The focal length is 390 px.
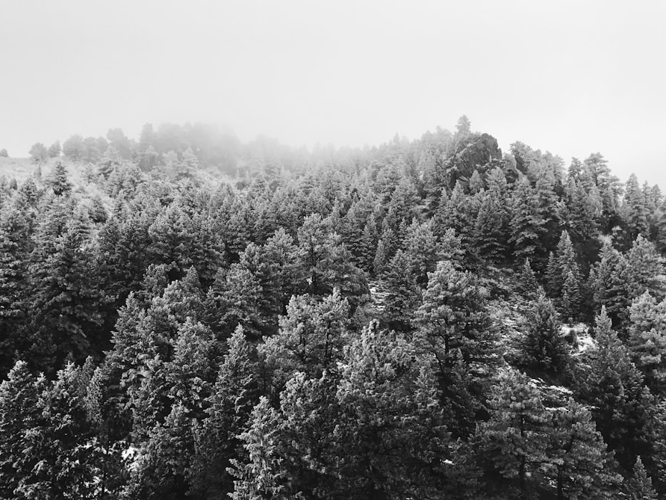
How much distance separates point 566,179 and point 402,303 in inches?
2157

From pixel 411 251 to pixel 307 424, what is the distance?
32.0m

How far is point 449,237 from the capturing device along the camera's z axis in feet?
171

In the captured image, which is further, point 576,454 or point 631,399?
point 631,399

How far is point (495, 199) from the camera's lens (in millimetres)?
63164

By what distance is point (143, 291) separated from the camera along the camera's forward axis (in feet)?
123

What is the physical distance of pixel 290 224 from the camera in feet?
197

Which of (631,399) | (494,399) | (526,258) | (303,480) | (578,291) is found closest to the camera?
(303,480)

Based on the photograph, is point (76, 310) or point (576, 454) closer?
point (576, 454)

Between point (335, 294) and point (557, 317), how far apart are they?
99.1ft

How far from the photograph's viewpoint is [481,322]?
102ft

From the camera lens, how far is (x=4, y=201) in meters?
58.2

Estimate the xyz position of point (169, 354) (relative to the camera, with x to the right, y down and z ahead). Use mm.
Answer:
(-12668, 8146, 30713)

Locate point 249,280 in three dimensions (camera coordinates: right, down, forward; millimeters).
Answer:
(-8226, 3020, 38522)

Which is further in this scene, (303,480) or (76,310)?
(76,310)

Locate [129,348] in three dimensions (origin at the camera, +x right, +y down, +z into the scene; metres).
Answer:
(-15.81, 7.68, 30.83)

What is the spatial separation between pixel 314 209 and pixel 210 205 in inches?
681

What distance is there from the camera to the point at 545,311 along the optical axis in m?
40.8

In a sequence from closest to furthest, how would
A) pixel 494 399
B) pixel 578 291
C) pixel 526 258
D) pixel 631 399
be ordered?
pixel 494 399 → pixel 631 399 → pixel 578 291 → pixel 526 258

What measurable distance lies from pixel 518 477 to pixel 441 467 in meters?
6.76

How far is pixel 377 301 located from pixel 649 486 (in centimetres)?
3005

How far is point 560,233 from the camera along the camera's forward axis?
62578 mm

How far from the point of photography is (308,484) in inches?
870
